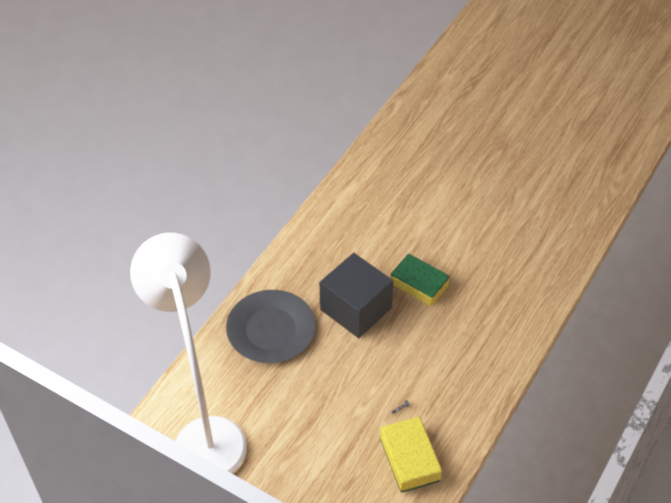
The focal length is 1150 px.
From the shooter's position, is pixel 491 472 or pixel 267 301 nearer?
pixel 267 301

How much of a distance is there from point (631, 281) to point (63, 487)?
1.935 m

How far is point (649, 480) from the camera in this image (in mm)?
2780

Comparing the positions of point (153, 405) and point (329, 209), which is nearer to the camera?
point (153, 405)

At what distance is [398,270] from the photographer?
2.057 m

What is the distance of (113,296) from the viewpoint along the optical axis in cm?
312.7

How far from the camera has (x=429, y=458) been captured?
1.819 m

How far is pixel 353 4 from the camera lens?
3883mm

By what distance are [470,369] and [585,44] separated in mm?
881

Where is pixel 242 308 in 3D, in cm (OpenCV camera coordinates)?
(-16.4, 10.2, 203.0)

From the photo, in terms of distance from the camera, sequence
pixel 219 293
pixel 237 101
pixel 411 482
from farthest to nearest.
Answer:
pixel 237 101
pixel 219 293
pixel 411 482

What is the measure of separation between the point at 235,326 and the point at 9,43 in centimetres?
213.5

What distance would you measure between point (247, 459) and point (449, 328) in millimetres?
430

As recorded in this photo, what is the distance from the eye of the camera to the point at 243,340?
199.1 centimetres

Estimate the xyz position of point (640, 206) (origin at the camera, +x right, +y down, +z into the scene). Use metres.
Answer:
(0.883, -0.130, 3.322)

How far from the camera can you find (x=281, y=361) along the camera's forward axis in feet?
6.425

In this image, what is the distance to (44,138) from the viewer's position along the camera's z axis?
3497 mm
